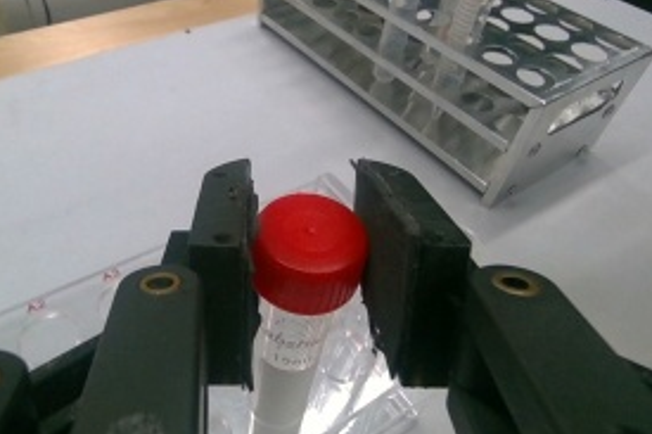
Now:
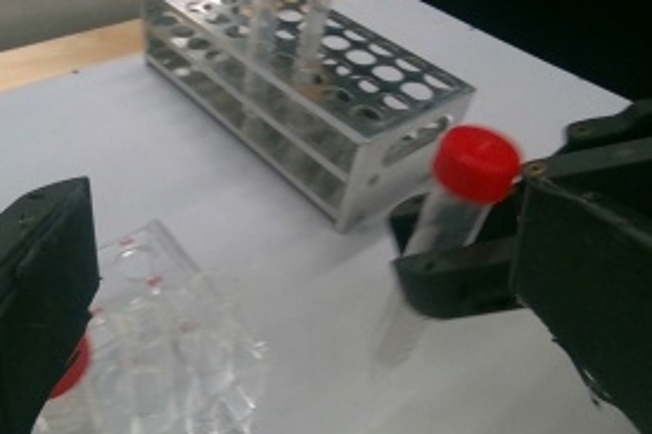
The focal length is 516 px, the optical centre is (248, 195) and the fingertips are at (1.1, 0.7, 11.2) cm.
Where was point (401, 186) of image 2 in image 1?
[557, 159]
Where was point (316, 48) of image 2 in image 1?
[465, 5]
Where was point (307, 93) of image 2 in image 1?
[464, 51]
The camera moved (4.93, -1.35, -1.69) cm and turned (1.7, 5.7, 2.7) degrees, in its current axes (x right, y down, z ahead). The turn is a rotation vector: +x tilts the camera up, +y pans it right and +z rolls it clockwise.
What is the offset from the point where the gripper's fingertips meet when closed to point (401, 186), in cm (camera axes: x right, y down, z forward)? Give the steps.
Same point in image 1: (557, 159)
Lens distortion: small
Without the rotation = (557, 159) rotated by (-1.7, -5.7, -2.7) degrees = (489, 163)
Parallax in x = 489 − 401 = 88 px
Pixels from centre = 489 − 248 = 241 px
Depth = (focal length × move right − pixels from centre × move ahead) ÷ parallax = (516 × 4.93 − 241 × (-1.69)) ÷ 88 = (2543.88 − (-407.29)) ÷ 88 = 2951.17 ÷ 88 = 33.5 cm
Right of the camera = (x − centre x) × depth ÷ focal length = (401 − 248) × 33.5 ÷ 516 = 9.9 cm
Down from the camera = (y − centre y) × depth ÷ focal length = (186 − 195) × 33.5 ÷ 516 = -0.6 cm
Offset = (right, down, depth) − fingertips = (9.9, -0.6, 33.5) − (1.1, 0.7, 11.2) = (8.8, -1.3, 22.3) cm
Between the fingers? no
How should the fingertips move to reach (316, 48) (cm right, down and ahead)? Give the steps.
Same point in image 1: (465, 5)
Lens distortion: small
Without the rotation = (465, 5) rotated by (-1.7, -5.7, -2.7) degrees = (397, 20)
Parallax in x = 397 − 316 = 81 px
Pixels from centre = 397 − 248 = 149 px
Depth = (focal length × move right − pixels from centre × move ahead) ÷ parallax = (516 × 4.93 − 149 × (-1.69)) ÷ 81 = (2543.88 − (-251.81)) ÷ 81 = 2795.69 ÷ 81 = 34.5 cm
Right of the camera = (x − centre x) × depth ÷ focal length = (316 − 248) × 34.5 ÷ 516 = 4.5 cm
Down from the camera = (y − centre y) × depth ÷ focal length = (48 − 195) × 34.5 ÷ 516 = -9.8 cm
Offset = (right, down, depth) − fingertips = (4.5, -9.8, 34.5) − (1.1, 0.7, 11.2) = (3.4, -10.5, 23.3) cm
Between the fingers? no
